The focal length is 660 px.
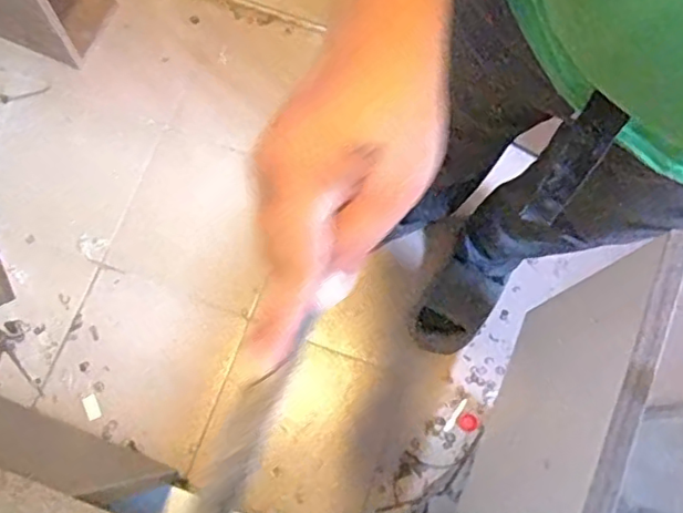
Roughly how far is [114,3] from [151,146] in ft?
1.07

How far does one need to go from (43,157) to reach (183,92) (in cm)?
30.5

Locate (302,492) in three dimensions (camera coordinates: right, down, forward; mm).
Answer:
(-66, 398, 1111)

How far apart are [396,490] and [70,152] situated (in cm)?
89.6

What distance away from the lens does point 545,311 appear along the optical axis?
0.98 m

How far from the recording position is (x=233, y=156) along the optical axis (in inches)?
51.83

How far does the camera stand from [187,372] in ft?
3.87

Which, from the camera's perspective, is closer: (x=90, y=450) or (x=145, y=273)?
(x=90, y=450)

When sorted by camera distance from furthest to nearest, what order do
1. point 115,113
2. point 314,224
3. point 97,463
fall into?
point 115,113 > point 97,463 > point 314,224

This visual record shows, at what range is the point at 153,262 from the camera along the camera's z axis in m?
1.25

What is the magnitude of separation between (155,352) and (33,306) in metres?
0.25

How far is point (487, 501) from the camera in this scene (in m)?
0.83

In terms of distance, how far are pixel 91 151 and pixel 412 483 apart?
0.88 metres

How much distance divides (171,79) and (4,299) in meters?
0.54

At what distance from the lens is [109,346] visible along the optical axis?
1192 millimetres

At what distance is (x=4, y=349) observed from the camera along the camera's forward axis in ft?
3.86

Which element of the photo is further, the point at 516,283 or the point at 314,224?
the point at 516,283

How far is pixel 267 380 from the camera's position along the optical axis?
3.812 ft

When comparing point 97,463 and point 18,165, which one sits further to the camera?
point 18,165

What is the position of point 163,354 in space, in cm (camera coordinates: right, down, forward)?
(-32.4, 17.7, 119.2)

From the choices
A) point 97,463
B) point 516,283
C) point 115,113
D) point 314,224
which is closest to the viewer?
point 314,224

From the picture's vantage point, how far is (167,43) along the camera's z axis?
1.37 meters

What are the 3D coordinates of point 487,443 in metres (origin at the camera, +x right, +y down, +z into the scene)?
(0.196, 0.251, 0.887)
